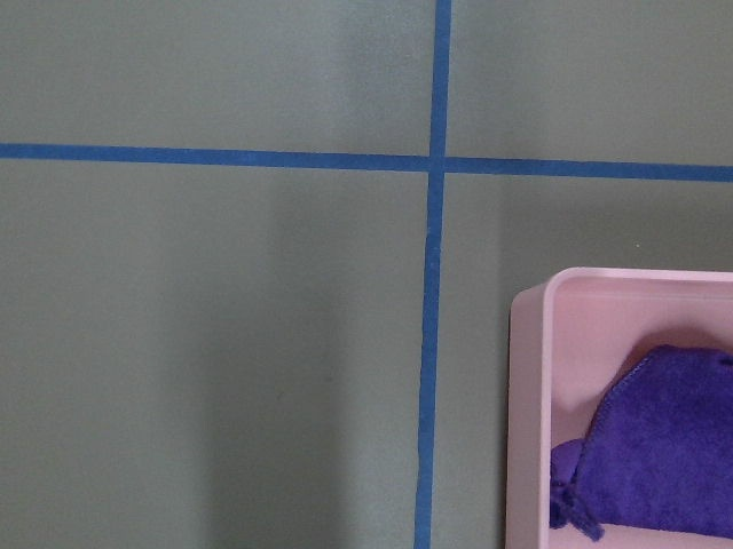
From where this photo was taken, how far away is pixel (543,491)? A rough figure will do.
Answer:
229 millimeters.
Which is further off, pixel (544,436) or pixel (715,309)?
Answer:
Pixel (715,309).
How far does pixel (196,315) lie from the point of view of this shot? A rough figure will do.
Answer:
340 millimeters.
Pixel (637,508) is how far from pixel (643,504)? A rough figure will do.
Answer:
4 millimeters.
